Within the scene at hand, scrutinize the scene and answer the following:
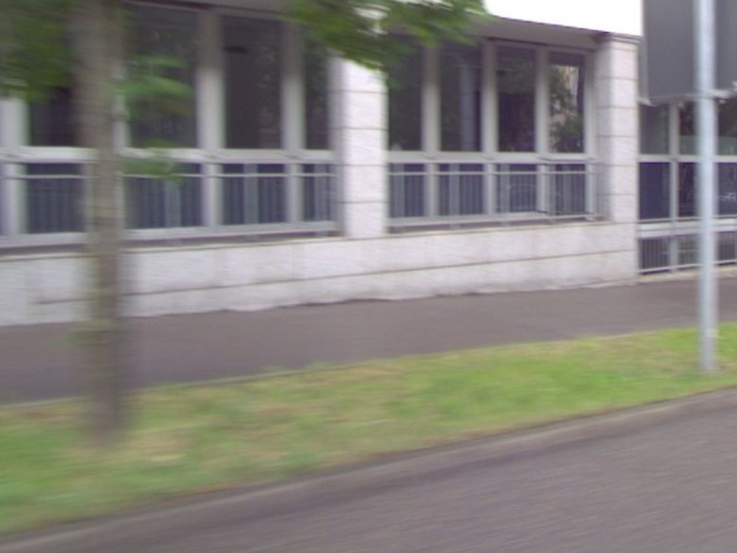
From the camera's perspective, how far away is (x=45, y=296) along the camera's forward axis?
34.5 ft

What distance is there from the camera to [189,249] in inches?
444

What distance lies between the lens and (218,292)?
453 inches

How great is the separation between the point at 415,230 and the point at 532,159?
4.53 m

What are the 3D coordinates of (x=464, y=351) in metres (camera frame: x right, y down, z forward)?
(0.87, 0.65, 8.41)

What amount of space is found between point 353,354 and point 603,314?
3889 mm

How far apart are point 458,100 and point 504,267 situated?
7.35 meters

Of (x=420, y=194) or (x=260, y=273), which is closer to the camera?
(x=260, y=273)

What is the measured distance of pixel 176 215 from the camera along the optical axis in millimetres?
11339

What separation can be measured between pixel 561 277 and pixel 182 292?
5.95 m

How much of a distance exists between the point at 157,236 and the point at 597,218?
23.2 ft

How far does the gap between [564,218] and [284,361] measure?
7.78 meters

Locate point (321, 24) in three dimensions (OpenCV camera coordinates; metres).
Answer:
(-0.34, -1.76, 6.83)

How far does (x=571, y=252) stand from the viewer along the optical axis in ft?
47.6

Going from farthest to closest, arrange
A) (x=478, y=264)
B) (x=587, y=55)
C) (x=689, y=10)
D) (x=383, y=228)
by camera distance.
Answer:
(x=587, y=55)
(x=478, y=264)
(x=383, y=228)
(x=689, y=10)

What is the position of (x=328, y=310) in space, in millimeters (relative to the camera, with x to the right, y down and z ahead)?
(-446, 383, 11474)

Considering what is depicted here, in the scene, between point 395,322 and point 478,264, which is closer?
point 395,322

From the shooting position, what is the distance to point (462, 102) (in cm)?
2033

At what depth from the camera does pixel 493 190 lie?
13701 mm

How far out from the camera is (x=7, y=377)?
778cm

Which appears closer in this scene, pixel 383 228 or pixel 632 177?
pixel 383 228

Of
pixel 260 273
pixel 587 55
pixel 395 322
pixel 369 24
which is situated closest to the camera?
pixel 369 24

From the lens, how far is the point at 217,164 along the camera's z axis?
1353cm
